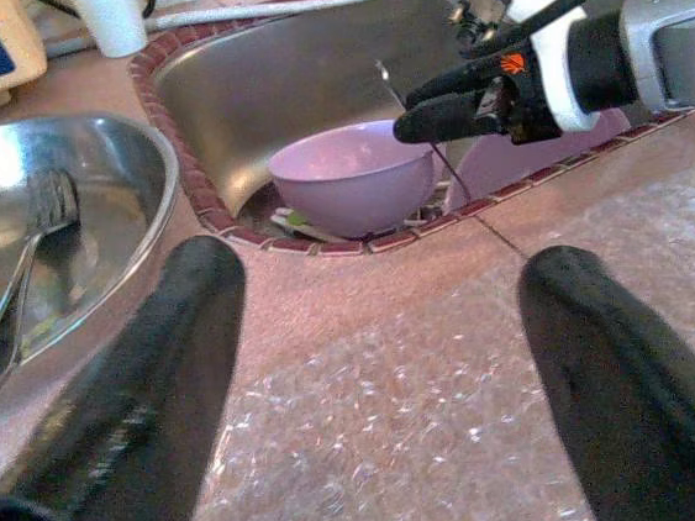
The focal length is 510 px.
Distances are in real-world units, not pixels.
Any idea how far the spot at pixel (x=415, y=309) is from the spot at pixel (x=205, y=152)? 285 mm
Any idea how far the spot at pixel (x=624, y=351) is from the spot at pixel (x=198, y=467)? 64 mm
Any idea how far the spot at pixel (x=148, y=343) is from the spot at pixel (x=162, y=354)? 3 mm
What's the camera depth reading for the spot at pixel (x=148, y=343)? 67 mm
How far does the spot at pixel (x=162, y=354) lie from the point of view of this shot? 66 mm
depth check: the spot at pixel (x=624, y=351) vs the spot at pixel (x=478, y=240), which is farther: The spot at pixel (x=478, y=240)
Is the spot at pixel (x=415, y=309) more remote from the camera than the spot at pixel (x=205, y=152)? No
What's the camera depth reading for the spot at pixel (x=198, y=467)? 75 mm
